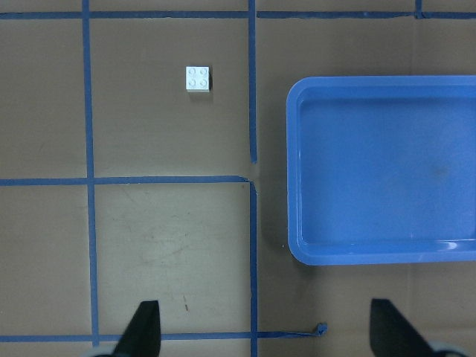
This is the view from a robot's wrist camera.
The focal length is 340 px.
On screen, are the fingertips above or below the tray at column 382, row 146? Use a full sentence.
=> The fingertips appear below the tray at column 382, row 146 in the photo.
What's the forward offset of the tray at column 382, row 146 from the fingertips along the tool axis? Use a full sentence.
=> The forward distance from the fingertips along the gripper's pointing direction to the tray at column 382, row 146 is 365 millimeters.
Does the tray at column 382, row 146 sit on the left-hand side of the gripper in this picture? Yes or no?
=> No
